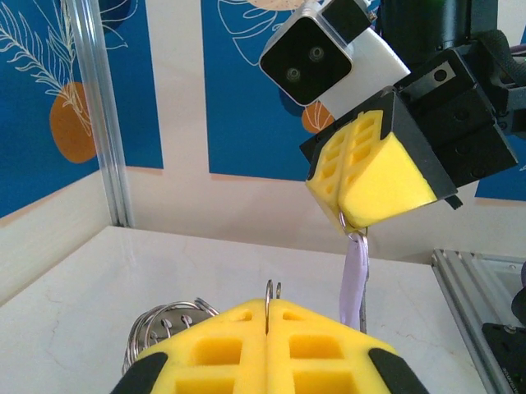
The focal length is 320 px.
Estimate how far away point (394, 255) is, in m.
0.70
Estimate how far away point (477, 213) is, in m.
0.63
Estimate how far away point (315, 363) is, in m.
0.06
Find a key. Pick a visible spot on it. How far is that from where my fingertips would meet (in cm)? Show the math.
Where the fingertips would meet: pixel (268, 316), depth ≈ 9.4 cm
Key: pixel (355, 275), depth ≈ 13.4 cm
Forward = object depth − fingertip depth = 13.4 − 9.4 = 4.0 cm
Right of the fingertips ≈ 3.7 cm
Down from the fingertips ≈ -0.2 cm
Straight-line distance = √(forward² + right² + down²) = √(4.0² + 3.7² + (-0.2)²) = 5.5 cm
